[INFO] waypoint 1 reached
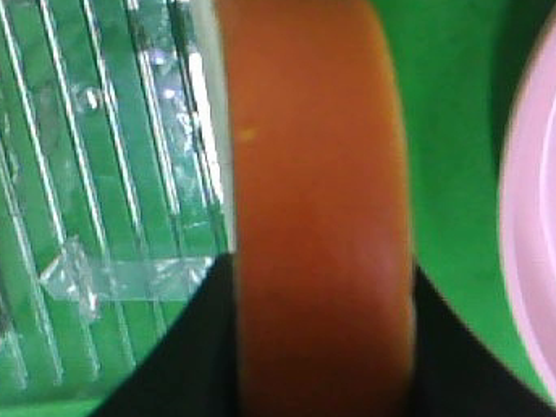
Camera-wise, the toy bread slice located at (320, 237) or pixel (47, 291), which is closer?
The toy bread slice located at (320, 237) is nearer.
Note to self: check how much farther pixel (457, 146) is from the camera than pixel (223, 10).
Just about 0.13 m.
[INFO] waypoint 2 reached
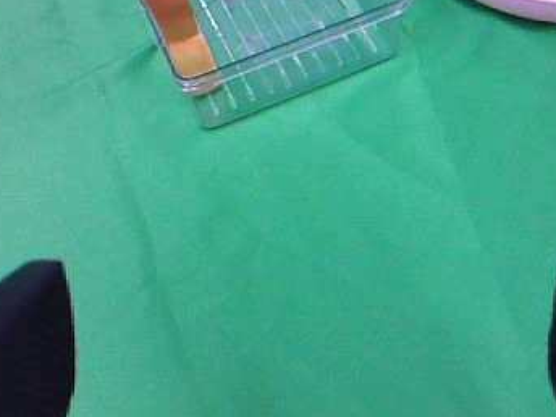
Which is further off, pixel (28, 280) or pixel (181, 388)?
Looks like pixel (181, 388).
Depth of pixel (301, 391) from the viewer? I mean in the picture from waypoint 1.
Roughly 0.08 m.
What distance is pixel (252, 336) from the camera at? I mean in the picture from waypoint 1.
Around 0.08 m.
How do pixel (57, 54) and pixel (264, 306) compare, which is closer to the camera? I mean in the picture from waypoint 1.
Going with pixel (264, 306).
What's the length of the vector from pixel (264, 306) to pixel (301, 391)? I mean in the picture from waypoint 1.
~0.01 m
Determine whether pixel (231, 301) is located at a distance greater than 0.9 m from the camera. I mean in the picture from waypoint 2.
no
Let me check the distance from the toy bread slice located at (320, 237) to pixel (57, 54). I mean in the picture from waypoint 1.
Roughly 0.15 m in a straight line.
